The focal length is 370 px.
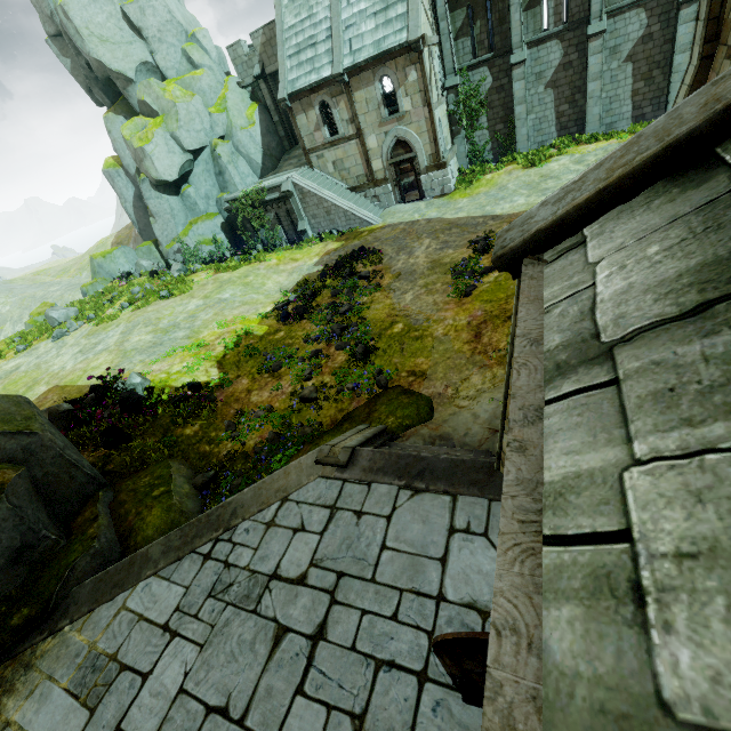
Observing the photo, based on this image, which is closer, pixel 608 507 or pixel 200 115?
pixel 608 507

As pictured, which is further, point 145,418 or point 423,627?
point 145,418

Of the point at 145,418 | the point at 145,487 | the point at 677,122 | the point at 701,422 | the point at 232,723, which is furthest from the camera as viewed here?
the point at 145,418

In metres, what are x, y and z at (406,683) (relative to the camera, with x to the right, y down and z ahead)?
(0.47, 3.68, 4.23)

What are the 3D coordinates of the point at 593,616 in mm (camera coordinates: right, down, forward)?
(681, 749, 1092)

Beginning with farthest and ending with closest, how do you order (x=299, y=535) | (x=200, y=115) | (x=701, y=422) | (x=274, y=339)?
(x=200, y=115) → (x=274, y=339) → (x=299, y=535) → (x=701, y=422)

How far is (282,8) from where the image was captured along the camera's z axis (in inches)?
834

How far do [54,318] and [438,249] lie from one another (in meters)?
22.8

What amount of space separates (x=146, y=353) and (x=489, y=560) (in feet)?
48.2

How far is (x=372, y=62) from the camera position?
19.1 metres

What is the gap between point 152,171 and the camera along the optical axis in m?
23.8

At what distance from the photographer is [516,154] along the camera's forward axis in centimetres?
2250

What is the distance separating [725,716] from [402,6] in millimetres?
25450

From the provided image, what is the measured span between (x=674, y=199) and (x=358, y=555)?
5.53 m

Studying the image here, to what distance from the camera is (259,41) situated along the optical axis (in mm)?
24531

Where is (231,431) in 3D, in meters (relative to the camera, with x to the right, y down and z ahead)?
(-3.93, 1.92, 10.70)

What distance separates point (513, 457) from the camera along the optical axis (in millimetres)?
1664

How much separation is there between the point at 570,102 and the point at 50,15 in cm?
3706

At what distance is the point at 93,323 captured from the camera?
20.0 metres

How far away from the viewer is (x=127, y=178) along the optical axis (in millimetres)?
28953

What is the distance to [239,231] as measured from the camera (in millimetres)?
28344

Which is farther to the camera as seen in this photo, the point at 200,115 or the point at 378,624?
the point at 200,115

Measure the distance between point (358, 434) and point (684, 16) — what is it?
83.6ft
